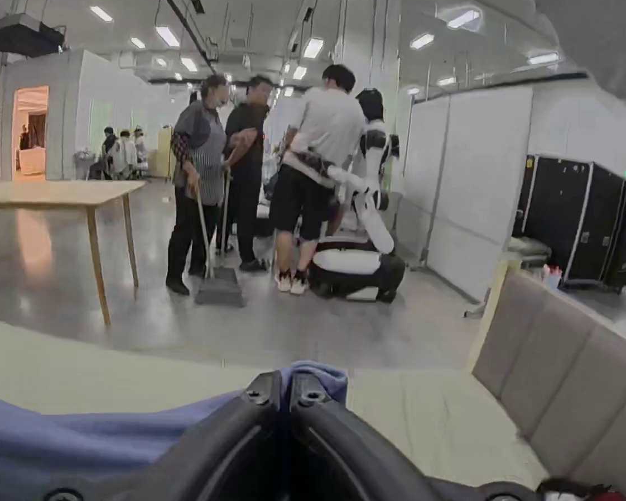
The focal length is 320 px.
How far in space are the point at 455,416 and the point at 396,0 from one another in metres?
6.406

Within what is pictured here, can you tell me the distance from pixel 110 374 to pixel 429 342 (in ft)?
5.707

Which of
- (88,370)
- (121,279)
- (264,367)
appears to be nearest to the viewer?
(88,370)

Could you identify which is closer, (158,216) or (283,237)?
(283,237)

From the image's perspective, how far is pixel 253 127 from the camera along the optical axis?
225.1 cm

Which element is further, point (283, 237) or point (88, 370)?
point (283, 237)

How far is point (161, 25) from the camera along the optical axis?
504.3 cm

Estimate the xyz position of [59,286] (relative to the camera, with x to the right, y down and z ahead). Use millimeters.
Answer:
(-1862, 283, 1837)

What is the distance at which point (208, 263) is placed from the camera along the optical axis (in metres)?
2.159

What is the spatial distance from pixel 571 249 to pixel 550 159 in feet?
3.707

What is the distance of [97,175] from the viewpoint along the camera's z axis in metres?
5.241

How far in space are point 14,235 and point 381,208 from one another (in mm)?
4036

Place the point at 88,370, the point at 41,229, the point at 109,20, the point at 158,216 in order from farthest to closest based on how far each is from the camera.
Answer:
1. the point at 109,20
2. the point at 158,216
3. the point at 41,229
4. the point at 88,370

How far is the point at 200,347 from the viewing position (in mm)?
1533

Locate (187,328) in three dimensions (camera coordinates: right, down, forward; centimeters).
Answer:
(-71.2, 45.0, 167.7)

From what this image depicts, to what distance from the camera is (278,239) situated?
2.217 meters

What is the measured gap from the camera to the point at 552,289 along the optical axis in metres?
0.641

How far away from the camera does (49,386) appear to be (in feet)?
1.807

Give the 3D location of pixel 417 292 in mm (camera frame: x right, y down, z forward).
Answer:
(891, 356, 2596)

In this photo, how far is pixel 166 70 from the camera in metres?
6.292

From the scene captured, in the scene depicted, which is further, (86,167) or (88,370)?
(86,167)

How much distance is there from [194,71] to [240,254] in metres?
6.255

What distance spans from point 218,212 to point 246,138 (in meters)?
0.593
